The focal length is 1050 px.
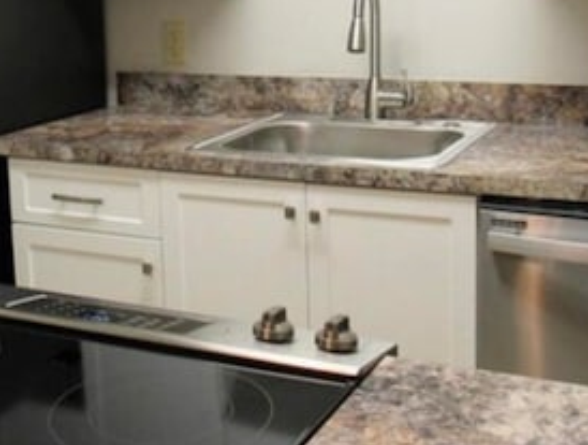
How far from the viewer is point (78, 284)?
272cm

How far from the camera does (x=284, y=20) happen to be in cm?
301

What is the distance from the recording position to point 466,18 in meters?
2.80

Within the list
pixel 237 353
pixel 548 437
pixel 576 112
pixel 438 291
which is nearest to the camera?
pixel 548 437

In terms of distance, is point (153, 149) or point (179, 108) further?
point (179, 108)

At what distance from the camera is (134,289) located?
2.63 m

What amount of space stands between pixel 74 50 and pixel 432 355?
1.43m

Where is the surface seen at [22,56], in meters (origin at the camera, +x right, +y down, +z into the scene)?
(-0.75, -0.46, 2.84)

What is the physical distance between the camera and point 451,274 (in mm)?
2288

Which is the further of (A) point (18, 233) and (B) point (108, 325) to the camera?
(A) point (18, 233)

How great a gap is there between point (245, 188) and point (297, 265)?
212 mm

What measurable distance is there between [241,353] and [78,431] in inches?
9.6

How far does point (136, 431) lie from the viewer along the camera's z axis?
3.59ft

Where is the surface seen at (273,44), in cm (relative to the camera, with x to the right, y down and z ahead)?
(-6, -52, 304)

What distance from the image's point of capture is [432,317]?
2333 mm

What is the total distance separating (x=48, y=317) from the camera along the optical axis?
1395mm

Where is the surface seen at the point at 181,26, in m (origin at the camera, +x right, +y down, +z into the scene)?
(-0.34, -0.59, 3.14)

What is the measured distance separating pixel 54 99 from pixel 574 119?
1.43 metres

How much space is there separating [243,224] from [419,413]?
1.42m

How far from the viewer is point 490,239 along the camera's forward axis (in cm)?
222

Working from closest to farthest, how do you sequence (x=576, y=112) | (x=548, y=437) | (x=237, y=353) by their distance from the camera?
(x=548, y=437) < (x=237, y=353) < (x=576, y=112)

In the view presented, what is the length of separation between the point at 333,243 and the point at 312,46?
82cm

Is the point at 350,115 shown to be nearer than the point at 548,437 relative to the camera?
No
